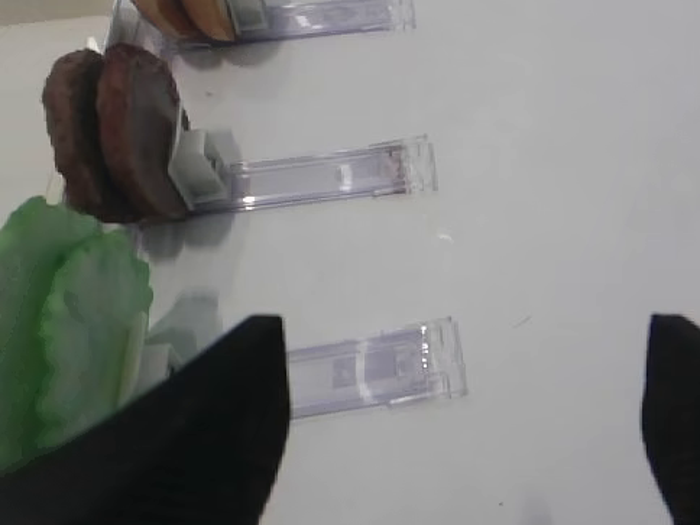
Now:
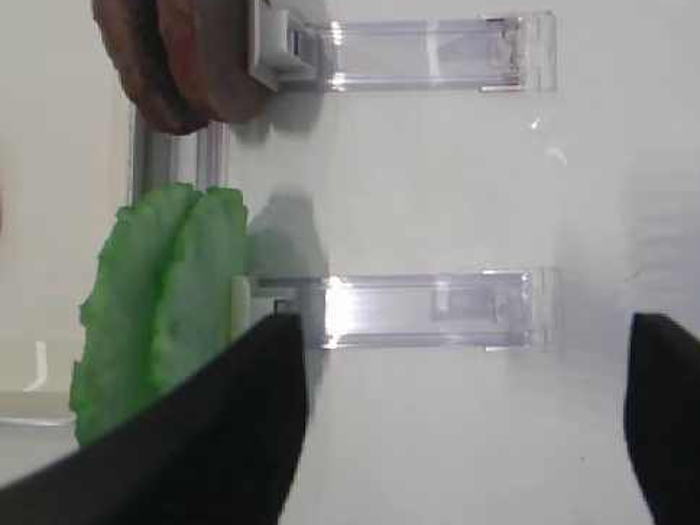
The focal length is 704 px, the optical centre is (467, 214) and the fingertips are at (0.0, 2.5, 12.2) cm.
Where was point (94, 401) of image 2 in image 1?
out of view
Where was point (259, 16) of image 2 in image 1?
[180, 132]
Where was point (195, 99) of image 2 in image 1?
[118, 161]
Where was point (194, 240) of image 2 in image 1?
[100, 252]
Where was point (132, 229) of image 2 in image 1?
[38, 213]
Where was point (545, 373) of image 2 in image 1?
[451, 422]
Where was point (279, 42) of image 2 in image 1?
[197, 149]
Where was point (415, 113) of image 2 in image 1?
[316, 218]
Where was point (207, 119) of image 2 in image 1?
[126, 207]
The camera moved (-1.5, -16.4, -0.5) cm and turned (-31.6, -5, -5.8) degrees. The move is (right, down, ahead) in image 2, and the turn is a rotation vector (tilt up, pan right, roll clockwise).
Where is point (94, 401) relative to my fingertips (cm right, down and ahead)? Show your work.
Same point in image 1: out of view, so can't triangulate
Depth ≈ 22.2 cm
Right of the camera ≈ -11.6 cm
Down from the camera ≈ 5.8 cm
From the fingertips = (right, down, depth) - fingertips = (-11.6, 5.8, 22.2) - (0.0, 2.5, 12.2) = (-11.6, 3.3, 10.0) cm
Between the fingers? no
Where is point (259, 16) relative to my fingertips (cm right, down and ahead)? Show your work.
Same point in image 1: (180, 132)
Lens distortion: small
Corrected for the turn = (180, 132) rotated by (31.6, 5, 5.8) degrees = (218, -365)
Shift in y = -365 - 16 = -381 px
Pixels from centre = -365 - 214 = -579 px
Depth = (focal length * move down - pixels from centre * move ahead) / shift = (704 * (-16.4) - (-579) * (-0.5)) / (-381) = (-11545.6 - 289.5) / (-381) = -11835.1 / (-381) = 31.1 cm
Right of the camera = (x - centre x) * depth / focal length = (259 - 467) * 31.1 / 704 = -9.2 cm
Down from the camera = (y - centre y) * depth / focal length = (16 - 214) * 31.1 / 704 = -8.7 cm
From the fingertips = (right, down, depth) - fingertips = (-9.2, -8.7, 31.1) - (0.0, 2.5, 12.2) = (-9.2, -11.2, 18.9) cm
Between the fingers? no
